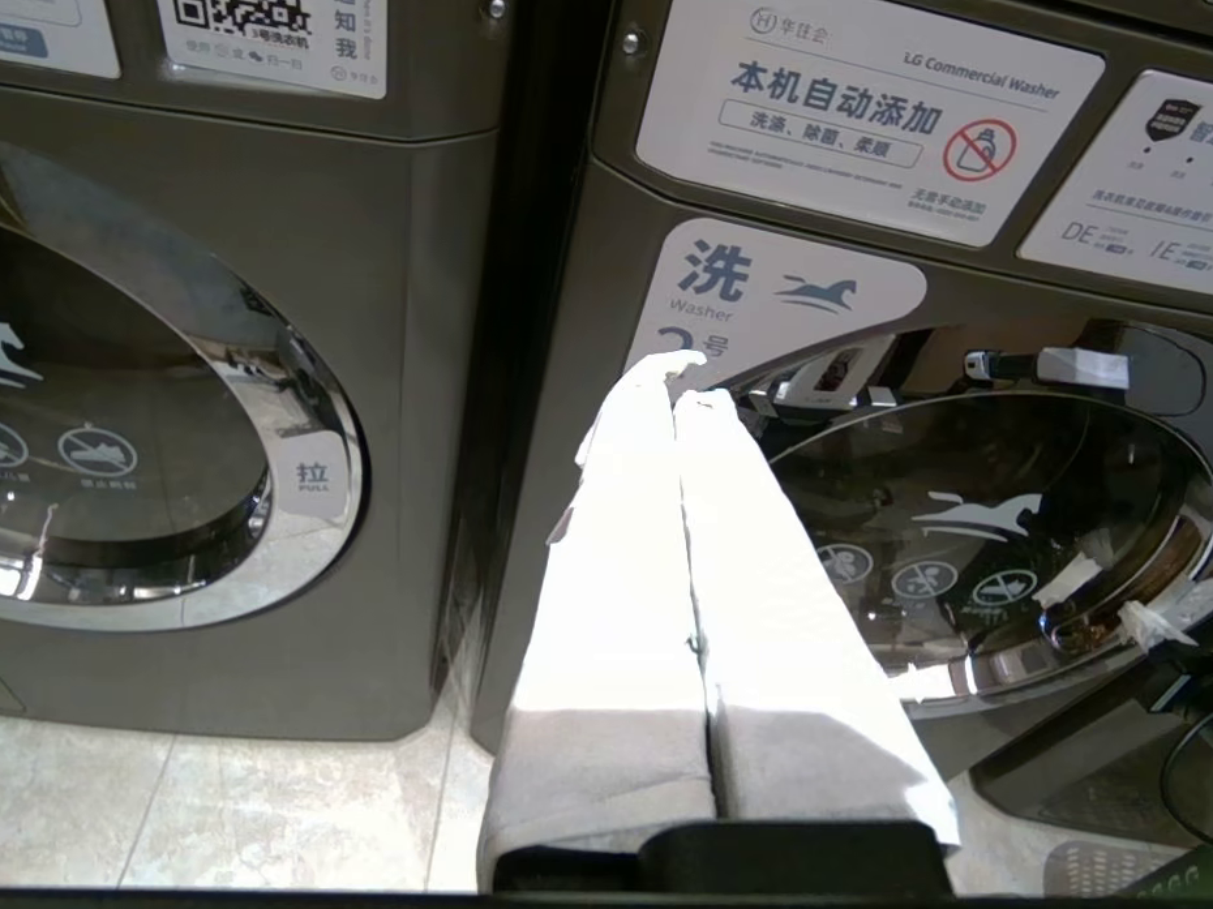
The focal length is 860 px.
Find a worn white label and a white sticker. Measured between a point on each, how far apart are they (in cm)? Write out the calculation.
Worn white label: at (14, 17), depth ~ 37.8 cm
White sticker: at (849, 106), depth ~ 39.4 cm
Gap across the image ~ 37.6 cm
Depth gap = 39.4 - 37.8 = 1.6 cm
Straight-line distance = sqrt(gap across the image**2 + depth gap**2) = sqrt(37.6**2 + 1.6**2) = 37.6 cm
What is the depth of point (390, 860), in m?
1.04
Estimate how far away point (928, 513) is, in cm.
66.7
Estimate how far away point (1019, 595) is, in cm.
75.8
